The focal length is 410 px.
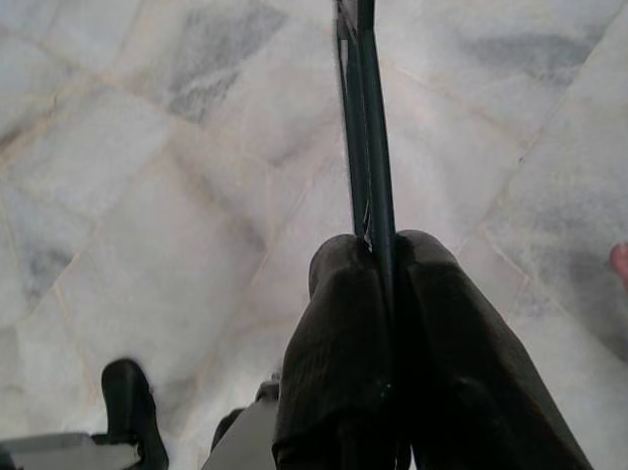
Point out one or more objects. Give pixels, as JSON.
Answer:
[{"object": "thin dark hanger", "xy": [365, 115]}]

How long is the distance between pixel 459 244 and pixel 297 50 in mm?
425

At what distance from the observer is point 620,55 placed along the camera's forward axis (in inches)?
26.18

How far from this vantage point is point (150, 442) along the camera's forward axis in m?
0.562

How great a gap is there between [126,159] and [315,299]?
0.735 meters

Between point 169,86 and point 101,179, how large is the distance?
0.204 m

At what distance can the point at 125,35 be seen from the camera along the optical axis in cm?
73.7

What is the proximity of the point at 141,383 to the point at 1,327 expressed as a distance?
0.311 meters

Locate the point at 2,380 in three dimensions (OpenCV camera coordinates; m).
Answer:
(-0.524, 0.246, 0.689)

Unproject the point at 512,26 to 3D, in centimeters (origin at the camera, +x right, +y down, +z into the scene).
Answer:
(33.6, -35.3, 68.0)

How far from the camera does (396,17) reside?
69.6 cm

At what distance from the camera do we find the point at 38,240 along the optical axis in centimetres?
71.0

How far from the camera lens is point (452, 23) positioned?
689mm

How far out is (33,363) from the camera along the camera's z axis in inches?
27.01

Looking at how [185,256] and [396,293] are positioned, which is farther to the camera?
[185,256]

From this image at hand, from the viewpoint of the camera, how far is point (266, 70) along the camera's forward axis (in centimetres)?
70.2

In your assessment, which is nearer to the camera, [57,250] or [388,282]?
[388,282]

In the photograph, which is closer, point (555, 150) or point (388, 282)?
point (388, 282)
